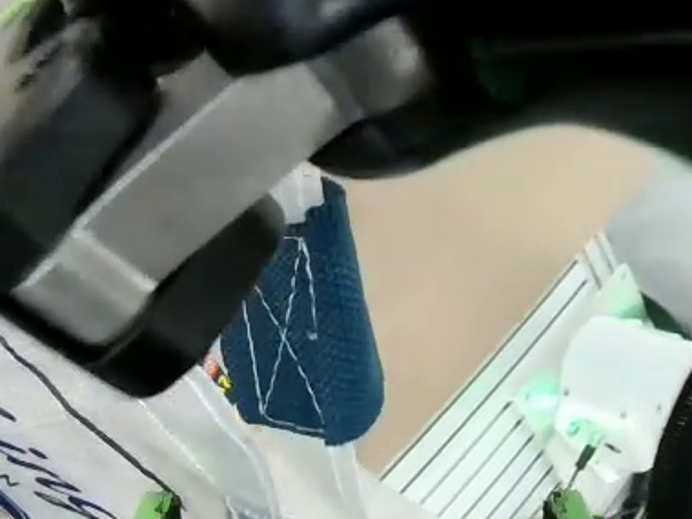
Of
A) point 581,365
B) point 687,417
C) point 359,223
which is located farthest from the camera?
point 581,365

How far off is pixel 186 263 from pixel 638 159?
594 mm

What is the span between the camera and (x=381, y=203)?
0.425 meters

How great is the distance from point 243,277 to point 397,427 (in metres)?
0.402

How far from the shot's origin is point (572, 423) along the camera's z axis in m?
0.703

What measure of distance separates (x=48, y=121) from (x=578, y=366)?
29.08 inches

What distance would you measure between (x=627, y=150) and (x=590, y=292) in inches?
9.45

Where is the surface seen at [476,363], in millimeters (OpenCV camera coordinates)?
(96, 76, 474)

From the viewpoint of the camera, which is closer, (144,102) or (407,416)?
(144,102)

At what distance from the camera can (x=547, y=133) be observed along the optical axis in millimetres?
505

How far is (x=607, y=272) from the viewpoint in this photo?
29.96 inches

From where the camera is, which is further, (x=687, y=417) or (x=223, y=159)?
(x=687, y=417)

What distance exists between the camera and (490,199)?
47.3cm

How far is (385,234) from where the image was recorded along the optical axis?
0.427 m

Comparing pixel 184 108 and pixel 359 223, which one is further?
pixel 359 223

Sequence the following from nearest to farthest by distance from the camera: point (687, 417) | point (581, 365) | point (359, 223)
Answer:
point (687, 417), point (359, 223), point (581, 365)

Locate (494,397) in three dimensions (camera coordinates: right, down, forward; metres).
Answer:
(0.158, 0.147, 0.679)

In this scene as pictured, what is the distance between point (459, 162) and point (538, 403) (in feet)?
1.209

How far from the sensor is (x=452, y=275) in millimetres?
458

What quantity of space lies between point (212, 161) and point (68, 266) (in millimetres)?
13

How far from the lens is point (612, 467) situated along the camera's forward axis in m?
0.740

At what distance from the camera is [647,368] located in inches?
25.22

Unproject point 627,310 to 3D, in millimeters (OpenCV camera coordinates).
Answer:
(351, 61, 771)
